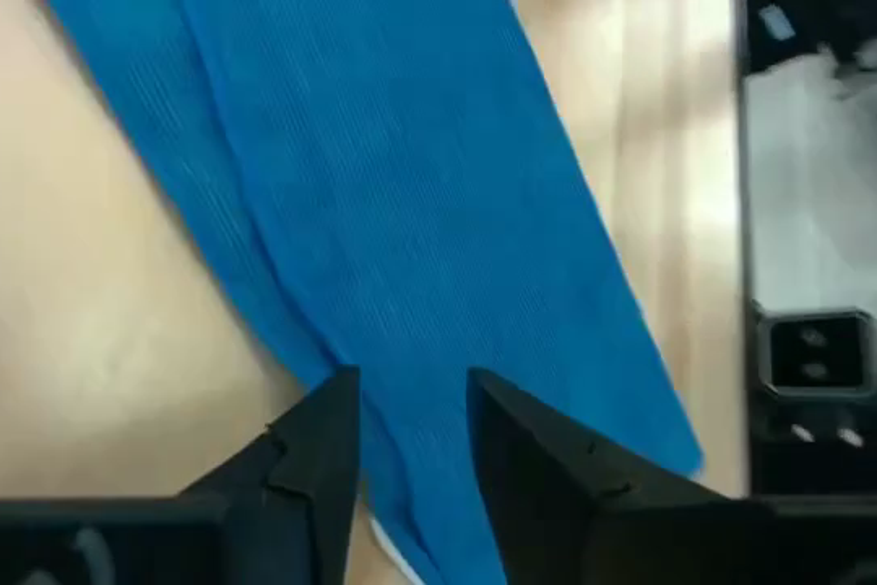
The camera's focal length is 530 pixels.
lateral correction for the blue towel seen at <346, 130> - left
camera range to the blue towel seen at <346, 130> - 0.143 meters
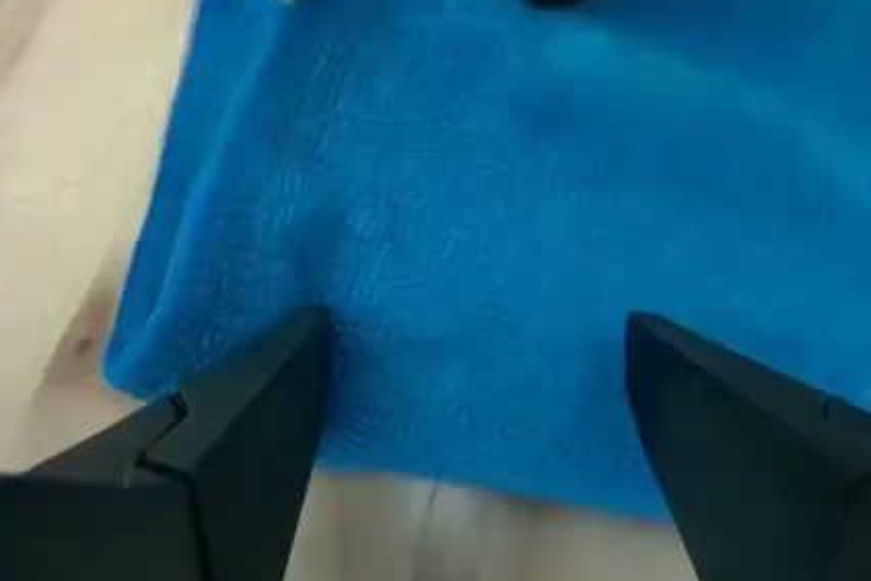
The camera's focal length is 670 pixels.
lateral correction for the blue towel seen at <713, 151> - right
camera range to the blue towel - 0.120 meters
